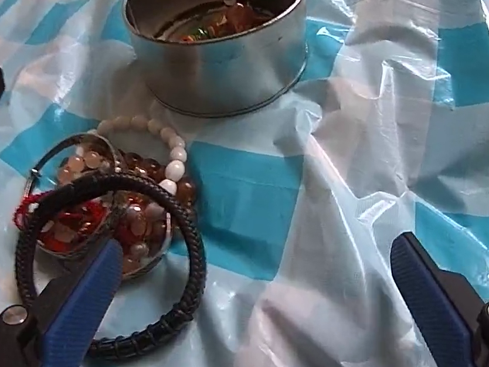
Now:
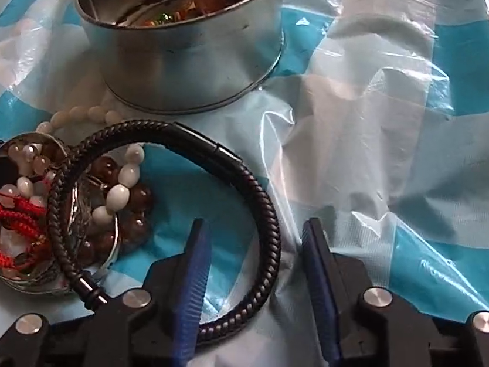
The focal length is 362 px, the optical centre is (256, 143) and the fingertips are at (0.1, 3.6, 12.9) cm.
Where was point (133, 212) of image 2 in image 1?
[181, 202]
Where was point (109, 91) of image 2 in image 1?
[156, 99]
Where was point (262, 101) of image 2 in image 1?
[294, 102]
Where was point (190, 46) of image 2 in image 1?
[233, 57]
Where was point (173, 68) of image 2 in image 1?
[218, 77]
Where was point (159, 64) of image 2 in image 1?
[205, 74]
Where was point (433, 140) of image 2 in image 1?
[441, 128]
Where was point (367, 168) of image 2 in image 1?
[387, 154]
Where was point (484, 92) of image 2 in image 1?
[483, 86]
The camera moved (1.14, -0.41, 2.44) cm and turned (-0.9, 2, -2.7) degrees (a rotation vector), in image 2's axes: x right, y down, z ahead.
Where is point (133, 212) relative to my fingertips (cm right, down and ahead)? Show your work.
Match in image 1: (181, 202)
Lens distortion: too large to triangulate
Depth ≈ 12.4 cm
Right of the camera ≈ -4.5 cm
Down from the camera ≈ 2.5 cm
Offset = (right, down, depth) − fingertips = (-4.5, 2.5, 12.4) − (0.1, 3.6, 12.9) = (-4.6, -1.1, -0.5) cm
Is that point where the fingertips would close? maybe
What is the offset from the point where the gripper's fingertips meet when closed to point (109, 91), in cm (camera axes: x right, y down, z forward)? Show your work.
Match in image 1: (156, 99)
Lens distortion: too large to triangulate
Depth ≈ 16.8 cm
Right of the camera ≈ -7.3 cm
Down from the camera ≈ -2.6 cm
Offset = (right, down, depth) − fingertips = (-7.3, -2.6, 16.8) − (0.1, 3.6, 12.9) = (-7.4, -6.2, 3.9) cm
Is that point where the fingertips would close? no
